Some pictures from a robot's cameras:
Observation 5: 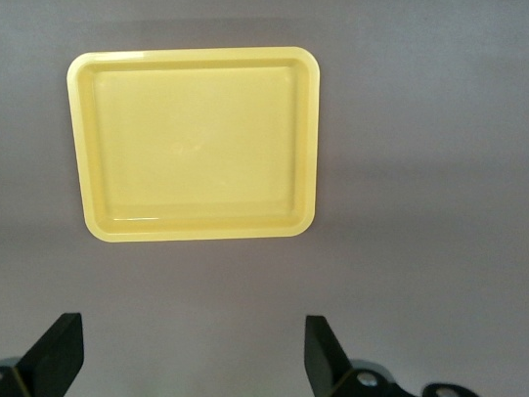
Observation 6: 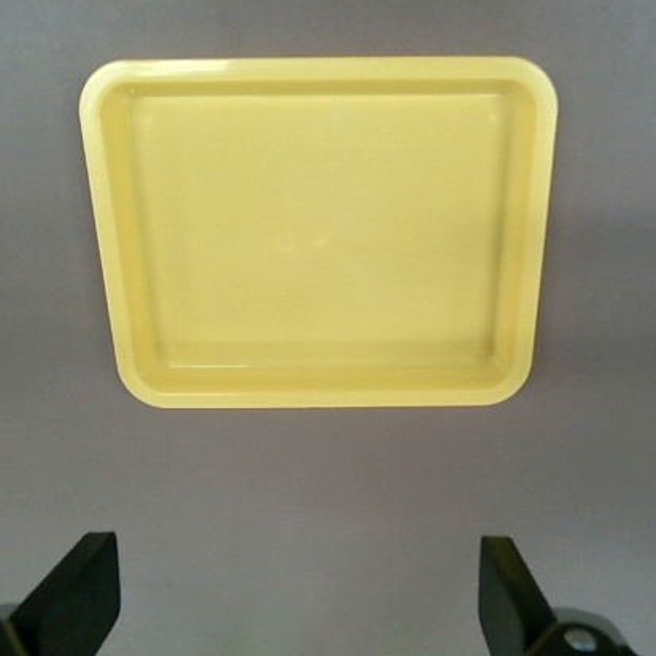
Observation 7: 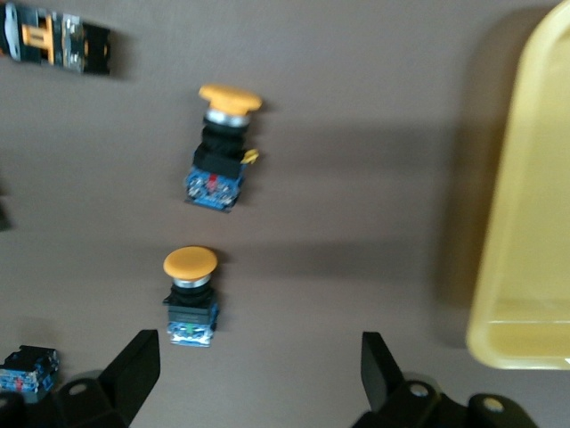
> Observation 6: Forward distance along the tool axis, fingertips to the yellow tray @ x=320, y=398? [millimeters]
339 mm.
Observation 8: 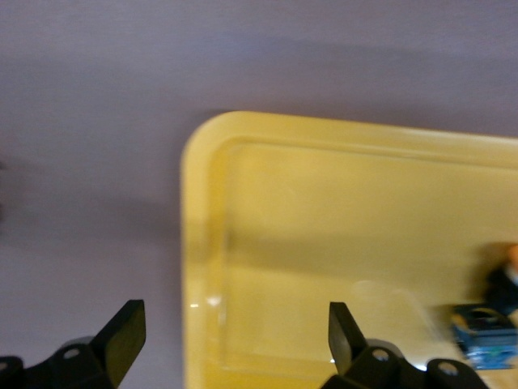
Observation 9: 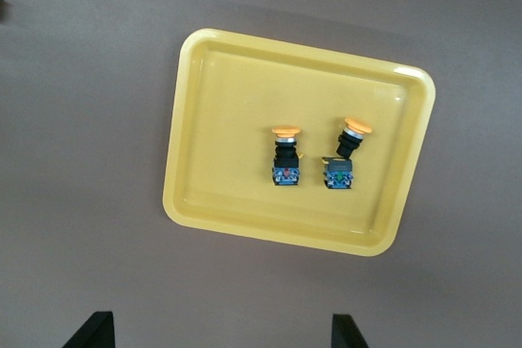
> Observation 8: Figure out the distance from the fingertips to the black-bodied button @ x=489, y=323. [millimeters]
196 mm.
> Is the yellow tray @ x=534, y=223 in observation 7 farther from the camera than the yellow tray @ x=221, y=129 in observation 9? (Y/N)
N.
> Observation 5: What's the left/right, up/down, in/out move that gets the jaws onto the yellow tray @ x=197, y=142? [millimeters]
23 mm left, then 80 mm up, then 392 mm forward.
